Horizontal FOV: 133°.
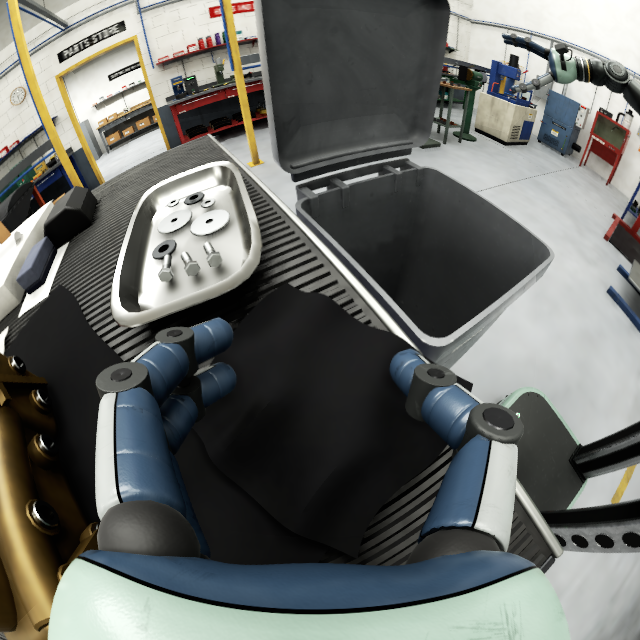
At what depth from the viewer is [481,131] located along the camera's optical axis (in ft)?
11.224

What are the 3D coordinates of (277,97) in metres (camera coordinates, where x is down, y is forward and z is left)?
(-0.474, 0.452, 0.091)

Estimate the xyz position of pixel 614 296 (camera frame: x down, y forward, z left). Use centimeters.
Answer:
(-19.3, 133.3, -241.6)

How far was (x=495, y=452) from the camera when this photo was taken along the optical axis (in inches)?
2.30

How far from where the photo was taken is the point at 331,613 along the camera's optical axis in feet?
0.058

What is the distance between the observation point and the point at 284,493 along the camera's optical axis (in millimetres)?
115

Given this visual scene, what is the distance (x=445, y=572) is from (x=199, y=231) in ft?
0.938

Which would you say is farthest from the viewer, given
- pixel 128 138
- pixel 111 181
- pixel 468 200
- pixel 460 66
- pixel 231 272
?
pixel 128 138

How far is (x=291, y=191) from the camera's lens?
223.4 centimetres

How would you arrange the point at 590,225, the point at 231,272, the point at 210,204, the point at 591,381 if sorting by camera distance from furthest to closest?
the point at 590,225, the point at 591,381, the point at 210,204, the point at 231,272

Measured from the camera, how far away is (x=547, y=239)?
5.788 ft

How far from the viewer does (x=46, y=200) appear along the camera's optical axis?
8.807 ft

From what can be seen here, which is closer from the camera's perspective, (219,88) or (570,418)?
(570,418)

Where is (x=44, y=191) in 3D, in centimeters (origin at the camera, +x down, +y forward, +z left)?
(-212.4, 256.4, 455.5)

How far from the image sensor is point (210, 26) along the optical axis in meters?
2.216

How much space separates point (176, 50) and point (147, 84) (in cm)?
68.7

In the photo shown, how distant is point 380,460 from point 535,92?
777.6cm

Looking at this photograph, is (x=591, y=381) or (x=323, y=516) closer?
(x=323, y=516)

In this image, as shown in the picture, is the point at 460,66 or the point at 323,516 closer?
the point at 323,516

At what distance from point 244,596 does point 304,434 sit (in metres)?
0.119

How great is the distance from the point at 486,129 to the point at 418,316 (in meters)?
4.565

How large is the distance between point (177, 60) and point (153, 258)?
4821mm

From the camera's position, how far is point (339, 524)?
0.107 metres
